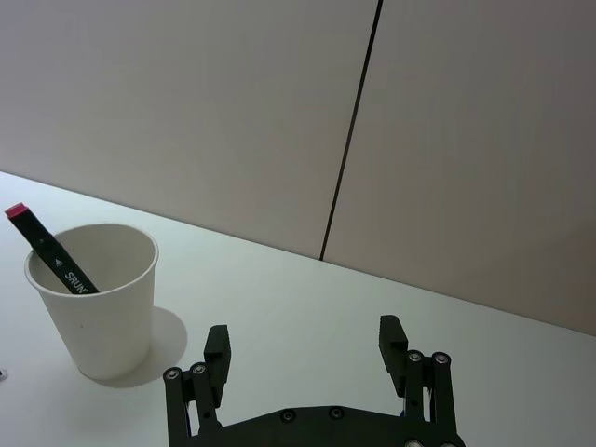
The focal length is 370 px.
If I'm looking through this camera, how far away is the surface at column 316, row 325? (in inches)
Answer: 16.2 inches
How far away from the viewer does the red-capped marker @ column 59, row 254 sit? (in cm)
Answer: 26.2 centimetres
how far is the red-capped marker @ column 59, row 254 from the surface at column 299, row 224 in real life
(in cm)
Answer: 27.7 centimetres
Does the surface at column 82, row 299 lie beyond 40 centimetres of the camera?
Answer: No
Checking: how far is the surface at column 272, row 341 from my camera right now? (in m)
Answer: 0.386 metres
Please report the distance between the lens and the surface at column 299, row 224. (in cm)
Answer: 47.5 centimetres
